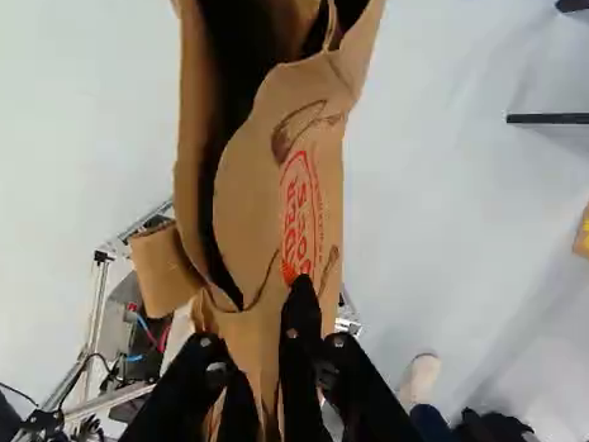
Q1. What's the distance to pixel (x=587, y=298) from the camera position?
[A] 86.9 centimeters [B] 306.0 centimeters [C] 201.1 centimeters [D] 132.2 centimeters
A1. [D] 132.2 centimeters

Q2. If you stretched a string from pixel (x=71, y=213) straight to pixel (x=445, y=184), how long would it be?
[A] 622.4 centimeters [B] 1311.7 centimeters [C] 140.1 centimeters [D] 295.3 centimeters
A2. [C] 140.1 centimeters

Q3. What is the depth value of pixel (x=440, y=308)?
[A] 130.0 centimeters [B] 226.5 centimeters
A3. [A] 130.0 centimeters

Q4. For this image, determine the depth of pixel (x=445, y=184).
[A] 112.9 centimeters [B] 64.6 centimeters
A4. [A] 112.9 centimeters

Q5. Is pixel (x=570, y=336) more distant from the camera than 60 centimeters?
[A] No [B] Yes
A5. [B] Yes

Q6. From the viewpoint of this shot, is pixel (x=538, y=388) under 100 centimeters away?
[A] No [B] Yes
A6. [A] No

